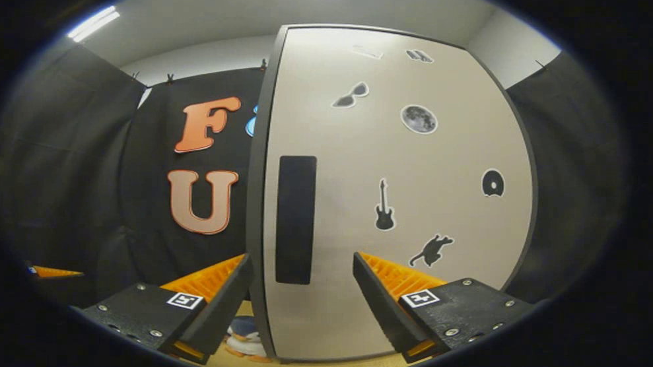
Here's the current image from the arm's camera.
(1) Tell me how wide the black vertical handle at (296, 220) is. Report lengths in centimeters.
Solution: Approximately 3.8 cm.
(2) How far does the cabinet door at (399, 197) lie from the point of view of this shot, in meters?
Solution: The depth is 0.202 m.
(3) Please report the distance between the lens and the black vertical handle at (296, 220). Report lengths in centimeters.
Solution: Looks like 20.5 cm.
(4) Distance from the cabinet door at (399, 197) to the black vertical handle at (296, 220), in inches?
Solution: I'd say 4.3 in.
